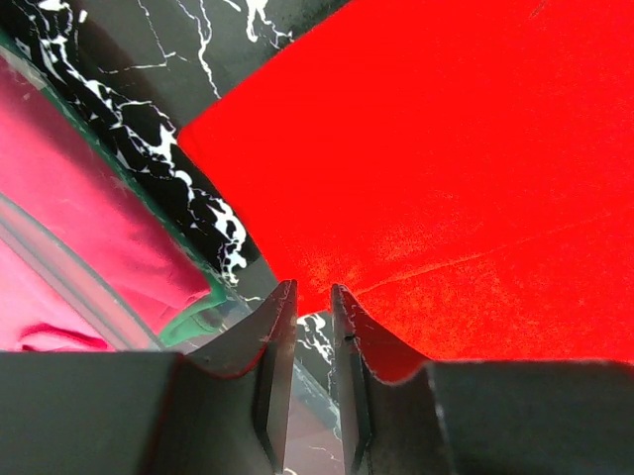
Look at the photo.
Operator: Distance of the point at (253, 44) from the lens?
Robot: 15.8 cm
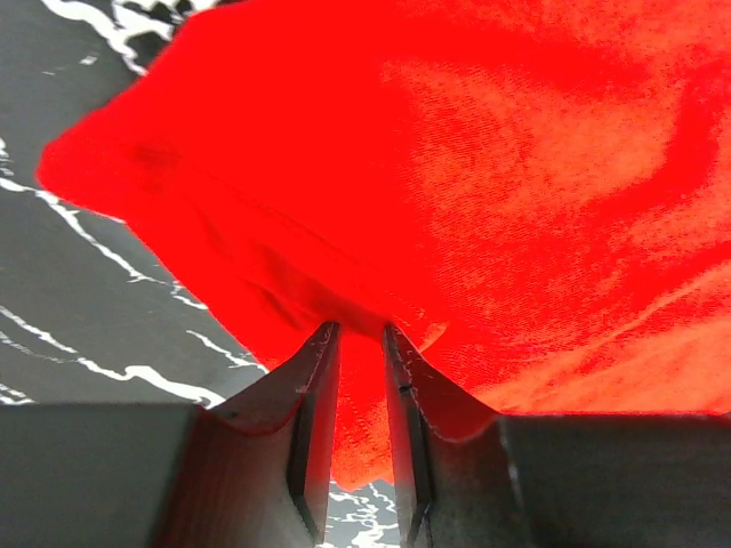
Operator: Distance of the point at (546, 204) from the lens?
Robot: 12.7 cm
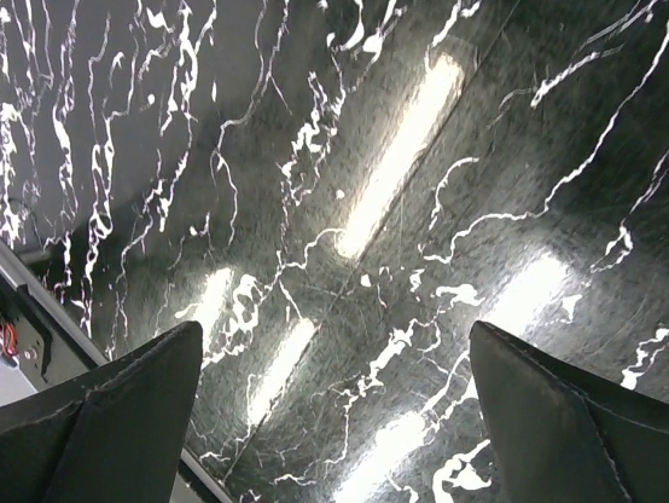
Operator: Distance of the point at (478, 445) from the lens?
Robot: 24.7 cm
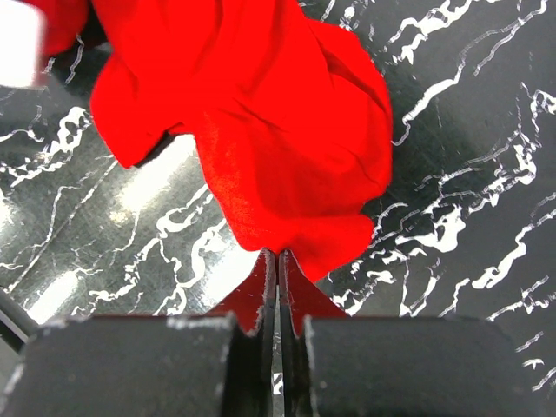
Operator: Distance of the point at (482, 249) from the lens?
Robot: 28.0 cm
